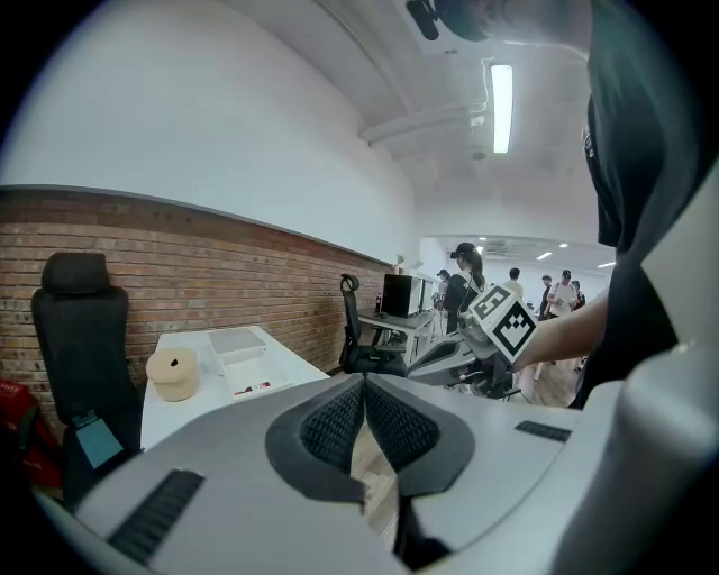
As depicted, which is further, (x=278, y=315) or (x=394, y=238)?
(x=394, y=238)

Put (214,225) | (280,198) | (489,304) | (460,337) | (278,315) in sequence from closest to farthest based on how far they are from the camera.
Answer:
(489,304) → (460,337) → (214,225) → (280,198) → (278,315)

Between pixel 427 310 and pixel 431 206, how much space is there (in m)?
2.031

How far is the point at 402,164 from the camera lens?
2.422 meters

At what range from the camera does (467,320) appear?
0.226 meters

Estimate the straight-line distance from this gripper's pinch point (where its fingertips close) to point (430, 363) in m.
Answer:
0.162

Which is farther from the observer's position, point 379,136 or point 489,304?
point 379,136

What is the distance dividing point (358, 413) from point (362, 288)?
2107 mm

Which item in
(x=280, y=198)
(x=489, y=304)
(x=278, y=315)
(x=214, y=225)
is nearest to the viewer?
(x=489, y=304)

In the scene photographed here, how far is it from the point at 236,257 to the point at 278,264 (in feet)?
1.038

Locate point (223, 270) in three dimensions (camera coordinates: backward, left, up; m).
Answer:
(-0.891, 0.864, 0.126)

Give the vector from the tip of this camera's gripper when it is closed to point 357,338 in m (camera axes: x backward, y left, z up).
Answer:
(-1.248, 0.032, -0.345)

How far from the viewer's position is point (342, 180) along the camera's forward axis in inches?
57.76

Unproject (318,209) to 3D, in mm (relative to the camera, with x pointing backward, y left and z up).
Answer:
(-1303, 349, 668)

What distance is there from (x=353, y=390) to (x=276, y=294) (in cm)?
131.2

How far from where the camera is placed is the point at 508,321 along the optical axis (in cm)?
16.3

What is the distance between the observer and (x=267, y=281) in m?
1.161

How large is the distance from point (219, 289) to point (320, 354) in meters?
1.146

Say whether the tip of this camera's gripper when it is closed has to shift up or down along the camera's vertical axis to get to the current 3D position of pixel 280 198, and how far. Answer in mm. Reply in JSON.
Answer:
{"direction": "up", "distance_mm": 684}

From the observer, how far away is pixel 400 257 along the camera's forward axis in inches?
82.34

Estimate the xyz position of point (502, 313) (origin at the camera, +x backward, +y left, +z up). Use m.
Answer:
(-0.167, -0.169, -0.028)

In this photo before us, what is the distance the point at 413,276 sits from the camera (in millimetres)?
1882

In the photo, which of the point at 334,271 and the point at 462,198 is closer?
the point at 334,271

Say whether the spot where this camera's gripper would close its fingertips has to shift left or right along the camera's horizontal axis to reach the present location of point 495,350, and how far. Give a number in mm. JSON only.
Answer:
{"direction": "right", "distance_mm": 161}

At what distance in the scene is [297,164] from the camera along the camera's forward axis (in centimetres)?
106.0

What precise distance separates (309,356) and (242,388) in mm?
1187

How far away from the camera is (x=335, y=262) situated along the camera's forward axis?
1.738 m
